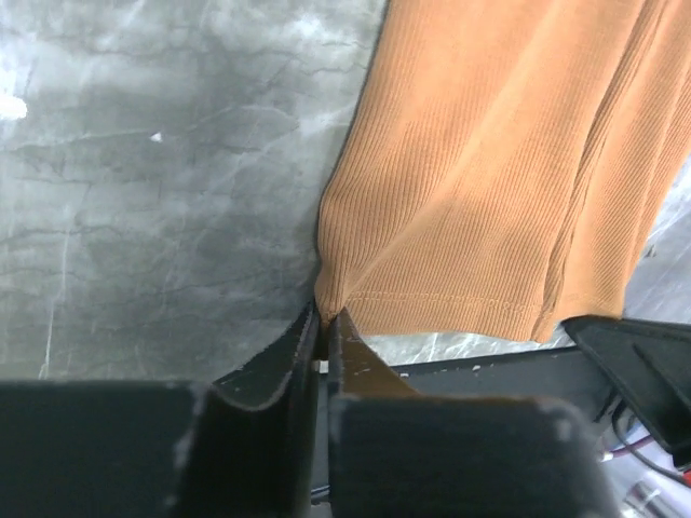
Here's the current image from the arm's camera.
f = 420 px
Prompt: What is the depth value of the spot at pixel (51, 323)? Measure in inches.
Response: 4.3 in

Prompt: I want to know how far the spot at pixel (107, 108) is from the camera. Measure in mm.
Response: 94 mm

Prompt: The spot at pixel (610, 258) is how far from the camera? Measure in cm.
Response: 21.6 cm

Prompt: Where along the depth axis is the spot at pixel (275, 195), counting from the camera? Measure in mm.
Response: 124 mm

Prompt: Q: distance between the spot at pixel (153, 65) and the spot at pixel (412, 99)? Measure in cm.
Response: 7.2 cm

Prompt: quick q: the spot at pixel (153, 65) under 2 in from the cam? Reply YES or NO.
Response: NO

